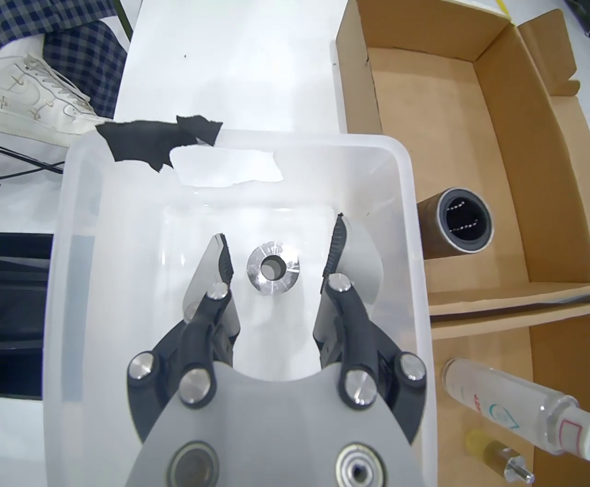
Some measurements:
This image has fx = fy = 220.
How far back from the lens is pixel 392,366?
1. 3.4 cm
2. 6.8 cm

2.

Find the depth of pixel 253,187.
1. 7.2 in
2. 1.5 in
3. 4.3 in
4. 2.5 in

1.

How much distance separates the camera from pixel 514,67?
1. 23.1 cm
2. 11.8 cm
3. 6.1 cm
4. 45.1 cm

1.

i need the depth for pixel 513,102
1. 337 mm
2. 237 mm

2.

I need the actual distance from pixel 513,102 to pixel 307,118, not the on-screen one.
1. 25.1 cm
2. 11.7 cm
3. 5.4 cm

1.

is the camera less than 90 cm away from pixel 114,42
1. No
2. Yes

2.

